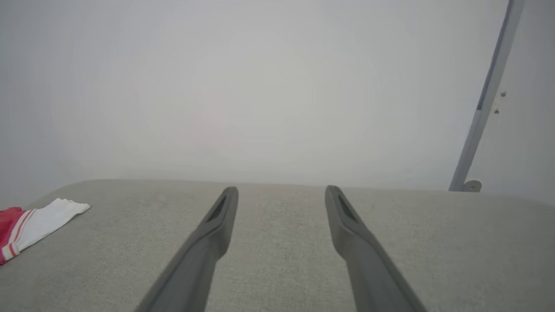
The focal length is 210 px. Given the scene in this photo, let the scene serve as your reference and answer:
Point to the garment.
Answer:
(26, 228)

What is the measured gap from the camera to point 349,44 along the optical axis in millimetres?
379

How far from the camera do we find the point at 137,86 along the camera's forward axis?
0.48 metres

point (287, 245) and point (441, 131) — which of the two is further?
point (441, 131)

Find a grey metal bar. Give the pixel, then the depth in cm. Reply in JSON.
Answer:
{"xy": [490, 99], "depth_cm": 41.7}

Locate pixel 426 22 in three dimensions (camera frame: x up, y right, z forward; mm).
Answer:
(223, 253, 346)

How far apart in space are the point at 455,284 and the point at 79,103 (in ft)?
2.60

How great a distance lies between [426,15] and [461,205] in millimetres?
309

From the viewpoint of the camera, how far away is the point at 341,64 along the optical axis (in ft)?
1.30

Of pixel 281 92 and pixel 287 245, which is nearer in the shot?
pixel 287 245

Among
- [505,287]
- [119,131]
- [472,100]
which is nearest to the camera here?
[505,287]

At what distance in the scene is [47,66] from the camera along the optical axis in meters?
0.49

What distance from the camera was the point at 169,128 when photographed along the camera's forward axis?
20.33 inches

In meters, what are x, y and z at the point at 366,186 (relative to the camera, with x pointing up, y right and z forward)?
(-0.073, 0.210, 0.496)

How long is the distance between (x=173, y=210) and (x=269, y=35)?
35.8 centimetres

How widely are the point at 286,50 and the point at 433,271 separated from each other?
0.40 metres

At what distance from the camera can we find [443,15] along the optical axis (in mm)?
338

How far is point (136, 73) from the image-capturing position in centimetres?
46.4

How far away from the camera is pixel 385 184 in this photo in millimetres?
487
